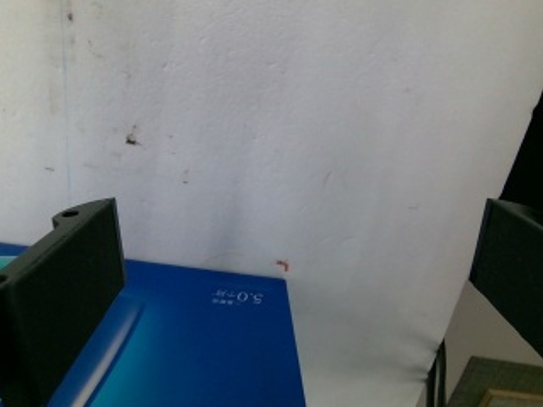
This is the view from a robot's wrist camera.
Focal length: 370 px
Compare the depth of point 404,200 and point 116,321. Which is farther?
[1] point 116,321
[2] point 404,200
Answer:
[2] point 404,200
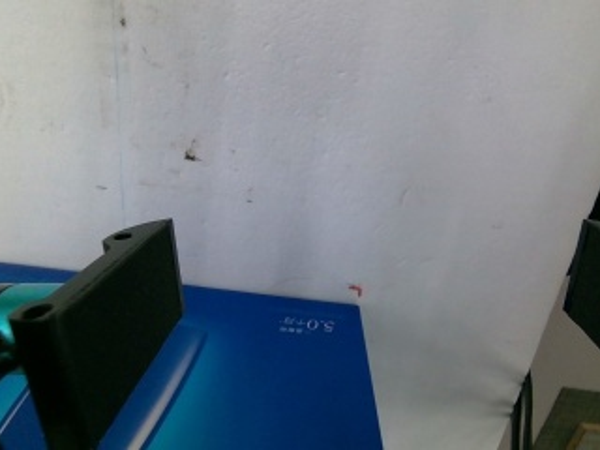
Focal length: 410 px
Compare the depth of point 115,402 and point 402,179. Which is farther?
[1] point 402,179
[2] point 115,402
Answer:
[1] point 402,179
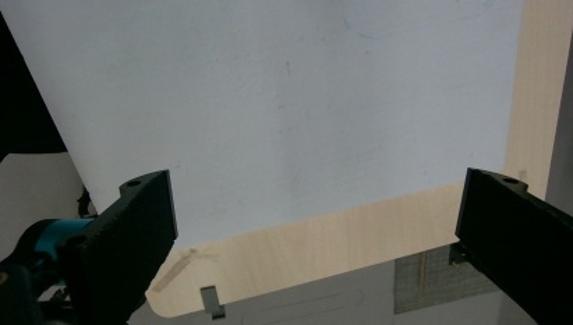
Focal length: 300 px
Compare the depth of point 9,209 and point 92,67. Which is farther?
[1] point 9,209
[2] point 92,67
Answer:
[1] point 9,209
